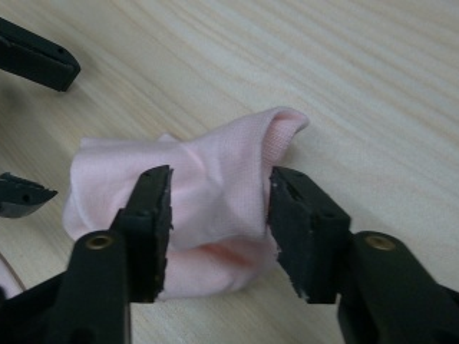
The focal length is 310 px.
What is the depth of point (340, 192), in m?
0.131
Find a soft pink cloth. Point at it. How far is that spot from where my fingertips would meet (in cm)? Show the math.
Where the fingertips would meet: pixel (217, 190), depth ≈ 11.2 cm
Soft pink cloth: pixel (221, 247), depth ≈ 12.2 cm
Ahead = object depth - fingertip depth = 12.2 - 11.2 = 1.0 cm
Right of the fingertips ≈ 0.2 cm
Down from the fingertips ≈ 2.3 cm
Distance = sqrt(ahead^2 + right^2 + down^2) = sqrt(1.0^2 + 0.2^2 + 2.3^2) = 2.5 cm
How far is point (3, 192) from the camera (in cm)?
11.4
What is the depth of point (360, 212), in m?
0.128
